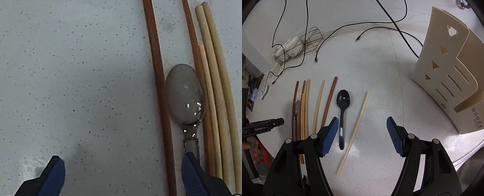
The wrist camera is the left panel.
Give me the depth of the grey metal spoon at pixel column 185, row 95. Reply in plain English.
=> The distance between the camera and the grey metal spoon at pixel column 185, row 95 comes out to 17.0 cm.
The long dark brown chopstick at pixel column 165, row 116 is how far from the camera? Reply in plain English.
=> The long dark brown chopstick at pixel column 165, row 116 lies at roughly 16.4 cm from the camera.
Estimate depth: the spot at column 73, row 189. Reply in plain English.
=> Along the camera's viewing axis, the spot at column 73, row 189 is 14.8 cm out.
farther from camera: the spot at column 95, row 36 or the spot at column 56, row 183? Reply in plain English.
=> Looking at the spot at column 95, row 36 and the spot at column 56, row 183, the one further back is the spot at column 95, row 36.
which of the spot at column 223, row 44 and the spot at column 79, row 146 does the camera see from farther away
Reply in plain English.
=> Out of the spot at column 223, row 44 and the spot at column 79, row 146, the one further from the camera is the spot at column 223, row 44.
i need the depth for the spot at column 152, row 71
Reply in plain English.
=> From the lens, the spot at column 152, row 71 is about 17.1 cm away.
